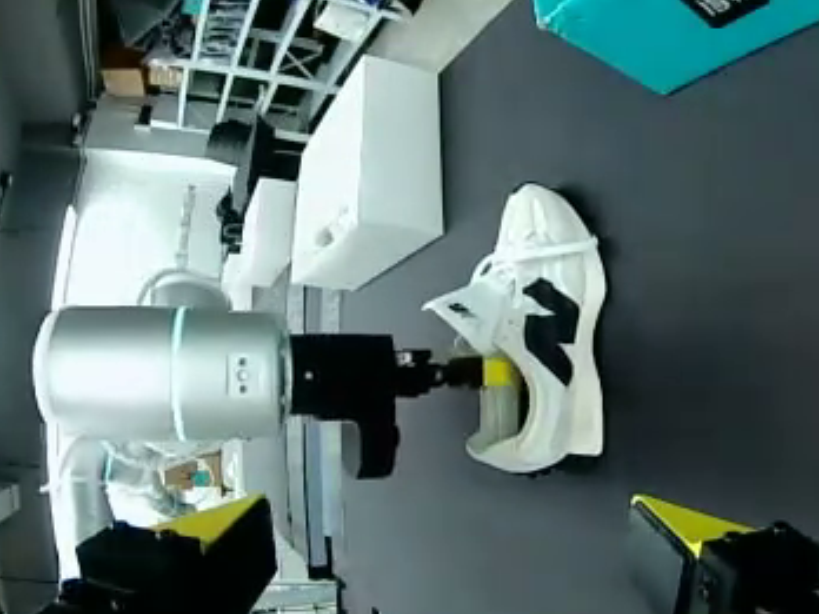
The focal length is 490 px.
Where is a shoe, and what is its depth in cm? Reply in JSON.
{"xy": [528, 304], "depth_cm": 44.4}
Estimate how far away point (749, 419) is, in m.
0.321
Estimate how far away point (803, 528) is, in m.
0.267
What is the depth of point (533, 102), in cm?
56.9
